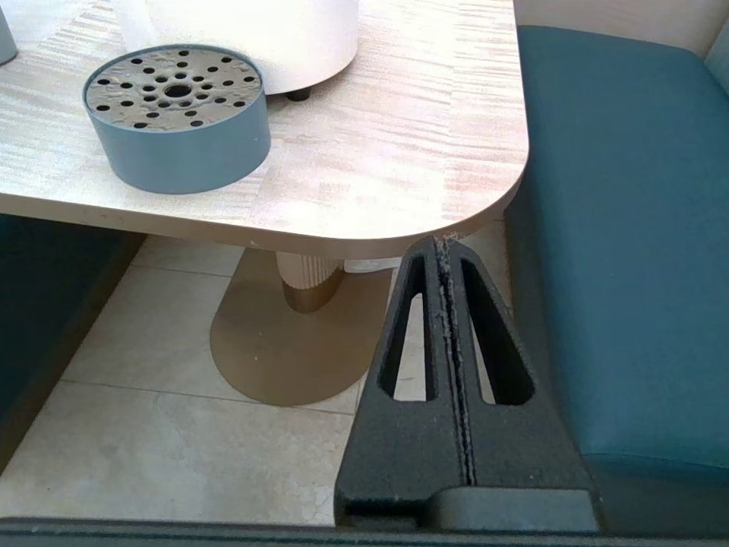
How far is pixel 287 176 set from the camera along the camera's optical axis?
1.190 feet

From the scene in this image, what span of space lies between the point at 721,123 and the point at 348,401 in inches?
38.07

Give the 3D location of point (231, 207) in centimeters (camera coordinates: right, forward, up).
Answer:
(-9.1, 33.9, 4.5)

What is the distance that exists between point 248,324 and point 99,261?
1.157ft

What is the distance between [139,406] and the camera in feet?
3.370

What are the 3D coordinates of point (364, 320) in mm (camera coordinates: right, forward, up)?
(-1, 1179, -113)

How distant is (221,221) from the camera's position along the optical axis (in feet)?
1.079

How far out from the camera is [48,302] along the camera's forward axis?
3.145 ft

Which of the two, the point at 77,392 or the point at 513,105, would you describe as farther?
the point at 77,392

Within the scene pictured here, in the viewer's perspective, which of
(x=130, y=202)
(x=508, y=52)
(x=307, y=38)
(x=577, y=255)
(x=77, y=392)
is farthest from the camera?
(x=77, y=392)

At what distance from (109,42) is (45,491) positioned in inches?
33.03

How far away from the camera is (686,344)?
614 millimetres

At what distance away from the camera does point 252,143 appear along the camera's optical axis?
356mm

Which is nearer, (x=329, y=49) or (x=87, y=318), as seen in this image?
(x=329, y=49)

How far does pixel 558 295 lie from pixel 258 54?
1.710ft

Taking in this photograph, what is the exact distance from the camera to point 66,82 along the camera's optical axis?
1.399 feet

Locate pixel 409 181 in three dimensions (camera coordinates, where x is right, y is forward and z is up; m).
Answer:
(0.033, 0.359, 0.068)

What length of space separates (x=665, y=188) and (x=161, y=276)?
3.724 feet

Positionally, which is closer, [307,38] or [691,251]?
[307,38]

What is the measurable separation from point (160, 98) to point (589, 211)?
676 mm

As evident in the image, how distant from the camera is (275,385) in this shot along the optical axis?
1.065 meters

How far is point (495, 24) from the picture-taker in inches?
21.65

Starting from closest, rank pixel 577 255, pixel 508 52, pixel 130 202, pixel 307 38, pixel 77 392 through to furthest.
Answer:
pixel 130 202, pixel 307 38, pixel 508 52, pixel 577 255, pixel 77 392
